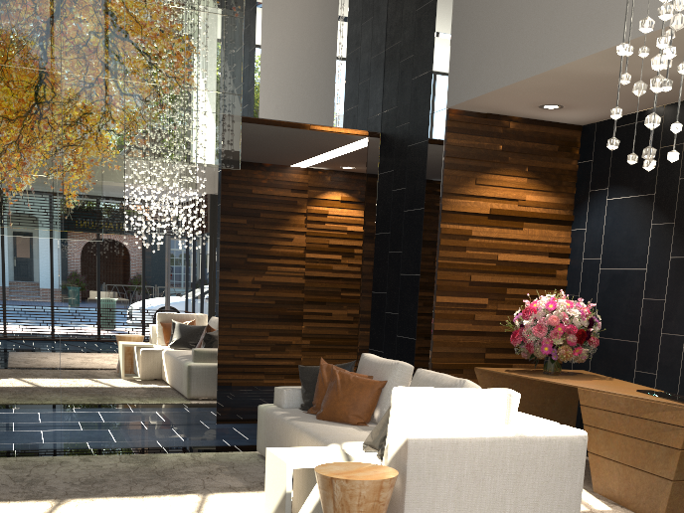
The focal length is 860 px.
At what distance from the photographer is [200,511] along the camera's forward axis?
16.0 feet

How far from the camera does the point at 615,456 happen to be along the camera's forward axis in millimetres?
5609

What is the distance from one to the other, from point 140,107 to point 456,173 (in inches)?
100

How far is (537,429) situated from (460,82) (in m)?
3.61

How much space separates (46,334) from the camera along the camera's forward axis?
24.7 ft

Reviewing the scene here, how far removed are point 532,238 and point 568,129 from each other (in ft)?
3.13

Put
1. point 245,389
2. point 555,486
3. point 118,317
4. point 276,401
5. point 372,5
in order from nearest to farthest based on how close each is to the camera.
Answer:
1. point 555,486
2. point 276,401
3. point 118,317
4. point 372,5
5. point 245,389

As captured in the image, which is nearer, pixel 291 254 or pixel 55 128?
pixel 55 128

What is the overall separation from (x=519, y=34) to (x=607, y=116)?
1.40m

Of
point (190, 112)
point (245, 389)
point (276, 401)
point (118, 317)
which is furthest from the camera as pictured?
point (245, 389)

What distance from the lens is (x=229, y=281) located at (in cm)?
1108

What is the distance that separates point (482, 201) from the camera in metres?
7.46

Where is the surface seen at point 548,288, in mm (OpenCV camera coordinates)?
(1822, 290, 7692)

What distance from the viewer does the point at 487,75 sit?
22.2 feet

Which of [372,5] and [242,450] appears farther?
[372,5]

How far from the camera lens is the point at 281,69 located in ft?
27.2

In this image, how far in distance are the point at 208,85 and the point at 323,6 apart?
182 cm

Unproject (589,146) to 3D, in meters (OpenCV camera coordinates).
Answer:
(2.10, -0.90, 7.66)

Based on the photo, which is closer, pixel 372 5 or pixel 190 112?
pixel 190 112

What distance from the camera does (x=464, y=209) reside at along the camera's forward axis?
7.39 meters

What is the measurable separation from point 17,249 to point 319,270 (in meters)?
4.73

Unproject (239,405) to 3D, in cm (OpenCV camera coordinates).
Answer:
(-114, 162, 935)

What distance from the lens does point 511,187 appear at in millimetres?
7560
